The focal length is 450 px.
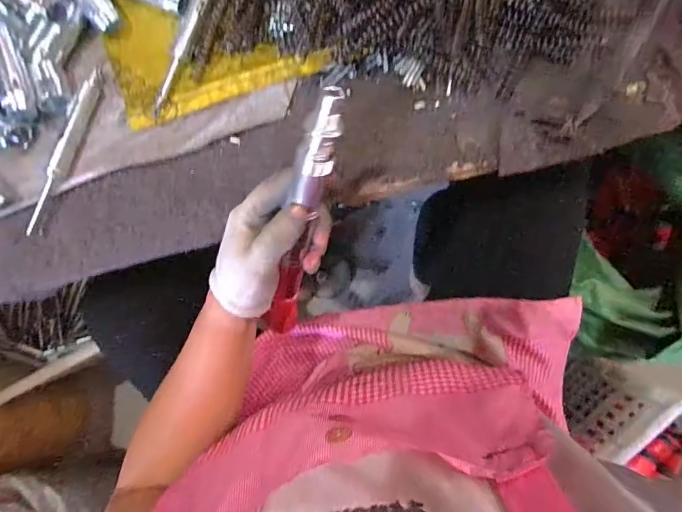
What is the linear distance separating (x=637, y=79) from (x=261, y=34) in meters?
0.320

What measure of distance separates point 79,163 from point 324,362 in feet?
1.128

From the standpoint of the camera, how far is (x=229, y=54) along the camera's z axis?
0.390m

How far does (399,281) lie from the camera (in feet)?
3.225

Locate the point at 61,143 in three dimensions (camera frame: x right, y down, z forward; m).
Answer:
(-0.247, -0.099, 0.396)

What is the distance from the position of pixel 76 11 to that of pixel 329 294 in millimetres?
683

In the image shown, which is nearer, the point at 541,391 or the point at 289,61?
the point at 289,61

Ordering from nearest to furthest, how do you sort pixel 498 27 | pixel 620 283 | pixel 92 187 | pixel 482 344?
1. pixel 498 27
2. pixel 92 187
3. pixel 482 344
4. pixel 620 283

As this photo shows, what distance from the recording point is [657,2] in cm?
37.0

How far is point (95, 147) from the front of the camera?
1.331ft

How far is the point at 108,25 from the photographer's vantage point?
39.1cm

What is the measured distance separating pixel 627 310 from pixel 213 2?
58.8 centimetres

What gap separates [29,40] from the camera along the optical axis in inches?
15.25

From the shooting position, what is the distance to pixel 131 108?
396 millimetres

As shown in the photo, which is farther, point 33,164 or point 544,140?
point 33,164

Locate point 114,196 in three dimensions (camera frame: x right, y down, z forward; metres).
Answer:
(-0.207, -0.055, 0.410)

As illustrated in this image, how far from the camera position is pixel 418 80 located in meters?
0.386

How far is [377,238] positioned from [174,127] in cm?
62.1

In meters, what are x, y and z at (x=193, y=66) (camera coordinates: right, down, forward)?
(-0.128, -0.165, 0.392)

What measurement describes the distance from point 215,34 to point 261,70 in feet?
0.166

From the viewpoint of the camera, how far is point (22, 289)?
423 millimetres

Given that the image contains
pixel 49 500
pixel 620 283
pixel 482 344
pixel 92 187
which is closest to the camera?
pixel 92 187

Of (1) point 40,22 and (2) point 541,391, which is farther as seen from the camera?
(2) point 541,391
